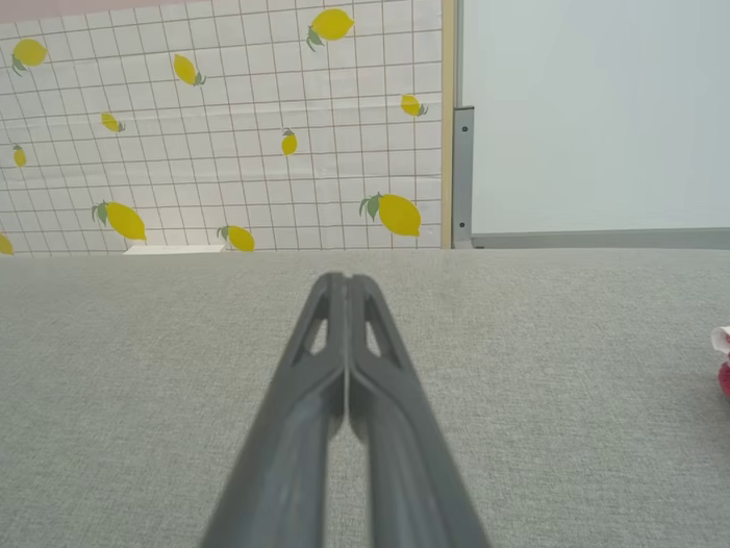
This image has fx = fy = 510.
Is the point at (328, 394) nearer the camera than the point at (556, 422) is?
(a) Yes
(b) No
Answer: (a) Yes
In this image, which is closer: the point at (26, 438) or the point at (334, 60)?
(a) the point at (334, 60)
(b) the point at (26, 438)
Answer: (b) the point at (26, 438)
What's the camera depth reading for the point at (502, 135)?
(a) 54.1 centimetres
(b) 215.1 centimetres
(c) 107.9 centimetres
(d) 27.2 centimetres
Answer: (c) 107.9 centimetres
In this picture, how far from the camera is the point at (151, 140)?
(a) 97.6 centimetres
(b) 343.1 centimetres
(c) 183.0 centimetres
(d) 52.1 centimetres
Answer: (a) 97.6 centimetres
